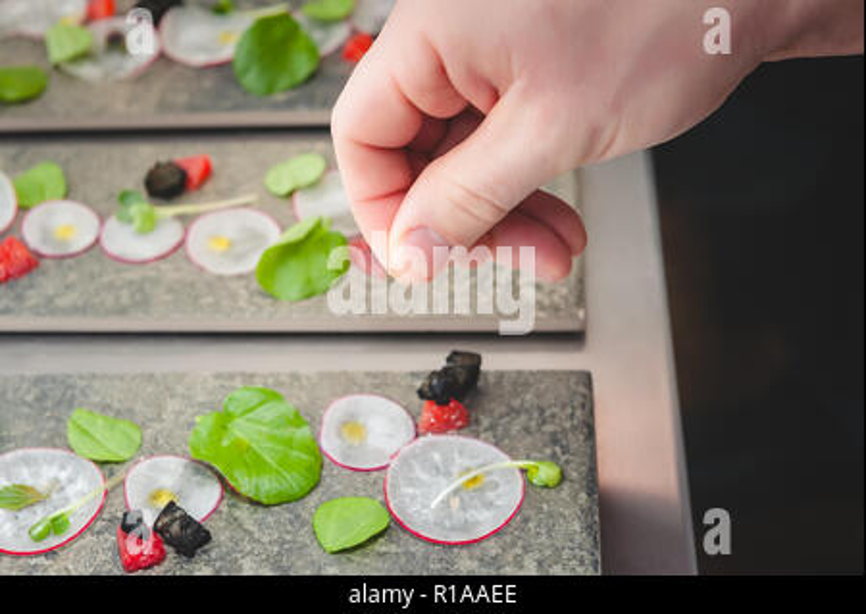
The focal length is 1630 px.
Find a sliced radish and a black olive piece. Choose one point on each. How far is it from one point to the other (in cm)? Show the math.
Sliced radish: pixel (460, 505), depth ≈ 41.8 cm
Black olive piece: pixel (181, 530), depth ≈ 40.2 cm
Gap across the image ≈ 6.9 cm
Depth gap = 41.8 - 40.2 = 1.6 cm
Distance = sqrt(gap across the image^2 + depth gap^2) = sqrt(6.9^2 + 1.6^2) = 7.1 cm
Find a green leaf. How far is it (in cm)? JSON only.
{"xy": [258, 445], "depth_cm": 42.2}
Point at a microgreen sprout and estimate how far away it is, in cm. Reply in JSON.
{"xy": [154, 214], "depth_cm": 48.5}
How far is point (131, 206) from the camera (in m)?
0.484
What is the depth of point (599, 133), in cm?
38.0
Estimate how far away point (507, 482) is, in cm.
42.1
